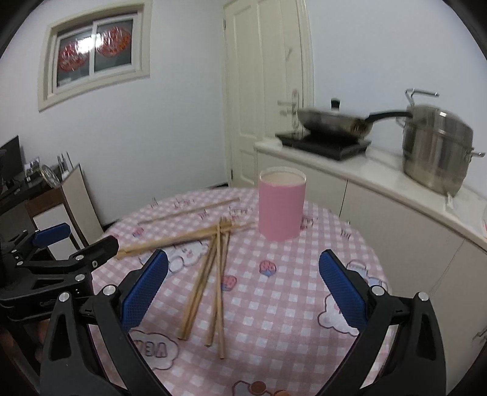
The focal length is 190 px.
Someone sees this photo directly on a screen. Which half, right or left, should they look at to find the part of the steel pot at 334,122? Format: JSON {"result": "right"}
Which side of the steel pot at 334,122 do I nudge, left or right, so it ends up farther from the middle of the image? Format: JSON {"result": "left"}
